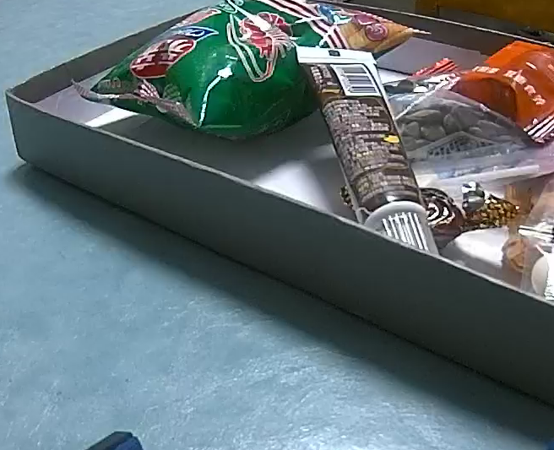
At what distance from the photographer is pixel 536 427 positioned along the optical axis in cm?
15.3

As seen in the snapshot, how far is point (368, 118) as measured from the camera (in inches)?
8.81

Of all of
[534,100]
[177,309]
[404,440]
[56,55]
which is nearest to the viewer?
[404,440]

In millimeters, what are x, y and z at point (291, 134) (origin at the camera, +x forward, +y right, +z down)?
(291, 7, -42)

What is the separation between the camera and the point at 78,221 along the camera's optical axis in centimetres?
25.6

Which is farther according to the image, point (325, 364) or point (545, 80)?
point (545, 80)

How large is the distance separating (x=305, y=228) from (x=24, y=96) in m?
0.187

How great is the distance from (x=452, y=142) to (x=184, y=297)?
4.84 inches

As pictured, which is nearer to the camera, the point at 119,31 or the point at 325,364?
the point at 325,364

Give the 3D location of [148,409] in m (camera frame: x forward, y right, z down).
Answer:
(0.172, -0.038, 0.052)

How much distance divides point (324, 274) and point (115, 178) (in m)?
0.098

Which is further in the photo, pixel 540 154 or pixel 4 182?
pixel 4 182

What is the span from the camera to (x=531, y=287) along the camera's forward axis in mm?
170

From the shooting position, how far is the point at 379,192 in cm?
19.7

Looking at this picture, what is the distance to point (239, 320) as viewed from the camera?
200 mm

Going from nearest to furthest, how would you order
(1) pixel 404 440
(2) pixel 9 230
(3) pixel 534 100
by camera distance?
(1) pixel 404 440, (3) pixel 534 100, (2) pixel 9 230

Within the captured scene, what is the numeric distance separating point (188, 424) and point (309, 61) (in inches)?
6.28

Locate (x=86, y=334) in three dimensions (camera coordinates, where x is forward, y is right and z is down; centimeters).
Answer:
(20.0, -6.4, 3.5)

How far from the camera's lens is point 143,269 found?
0.225 m

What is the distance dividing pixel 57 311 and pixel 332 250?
0.331 feet

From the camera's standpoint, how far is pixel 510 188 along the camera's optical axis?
204 mm

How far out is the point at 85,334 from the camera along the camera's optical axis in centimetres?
20.0

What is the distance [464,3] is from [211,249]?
41.28 inches
